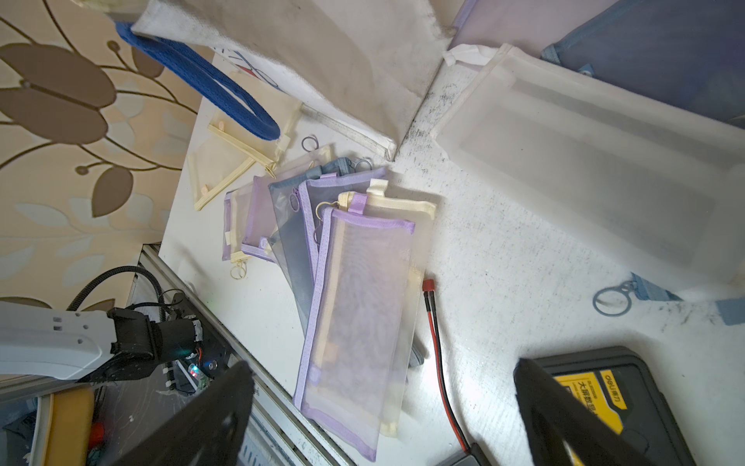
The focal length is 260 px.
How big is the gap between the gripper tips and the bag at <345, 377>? 0.252 metres
